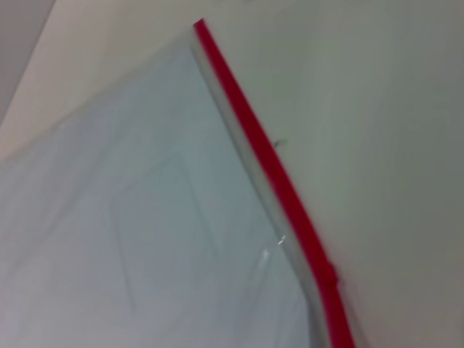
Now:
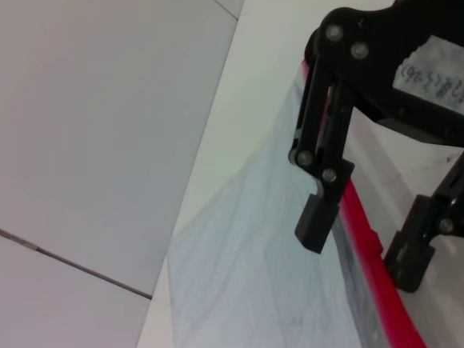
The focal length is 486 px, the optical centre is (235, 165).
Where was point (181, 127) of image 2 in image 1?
[10, 39]
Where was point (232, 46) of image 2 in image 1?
out of view
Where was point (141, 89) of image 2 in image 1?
out of view
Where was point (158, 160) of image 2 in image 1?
out of view
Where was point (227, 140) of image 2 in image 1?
[65, 65]
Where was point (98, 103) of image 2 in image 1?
out of view
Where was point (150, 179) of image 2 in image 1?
out of view
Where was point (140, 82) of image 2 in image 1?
out of view
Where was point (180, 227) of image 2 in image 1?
out of view
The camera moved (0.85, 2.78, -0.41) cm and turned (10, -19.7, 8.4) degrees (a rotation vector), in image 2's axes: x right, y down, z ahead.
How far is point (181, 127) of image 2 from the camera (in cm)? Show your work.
Match in image 1: (10, 39)
Lens distortion: small
Corrected for the turn = (10, 39) rotated by (-10, 19.7, -8.4) degrees = (186, 153)
Disparity in y = 153 − 127 = 26 px
Pixels from centre = 153 − 165 = -12 px
Depth = (focal length × move down − pixels from centre × move ahead) / disparity = (486 × 2.78 − (-12) × (-0.41)) / 26 = (1351.08 − 4.92) / 26 = 1346.16 / 26 = 51.8 cm
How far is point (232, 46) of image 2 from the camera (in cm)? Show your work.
Match in image 1: out of view, so can't triangulate
Estimated depth ≈ 59.4 cm
